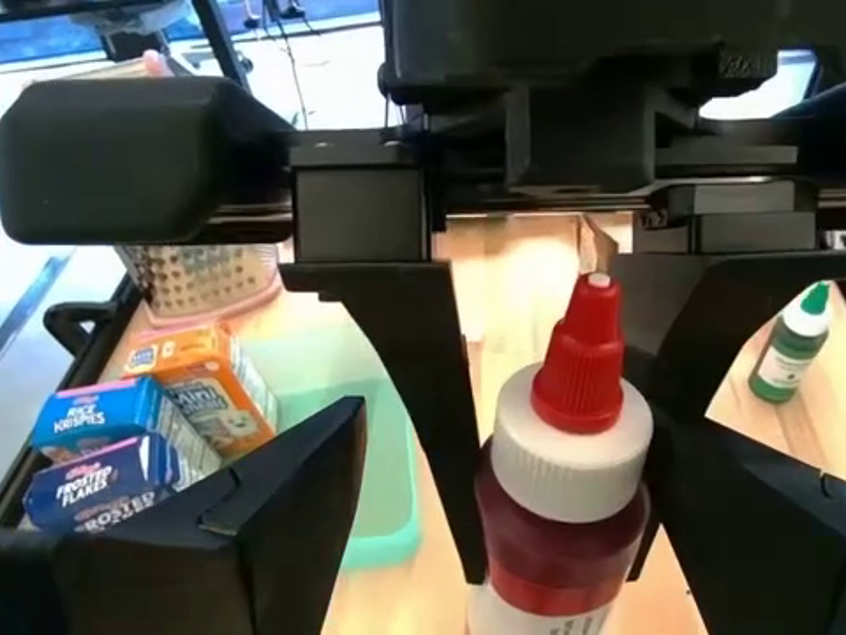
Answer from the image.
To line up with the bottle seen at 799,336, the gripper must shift right.
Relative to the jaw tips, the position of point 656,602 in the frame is lower.
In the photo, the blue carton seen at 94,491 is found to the left of the gripper.
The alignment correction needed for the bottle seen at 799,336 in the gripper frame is 23.4 centimetres right and 8.8 centimetres down.
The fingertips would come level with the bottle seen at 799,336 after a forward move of 27.5 centimetres.
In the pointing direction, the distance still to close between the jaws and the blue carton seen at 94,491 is 18.3 centimetres.
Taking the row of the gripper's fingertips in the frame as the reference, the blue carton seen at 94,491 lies below it.
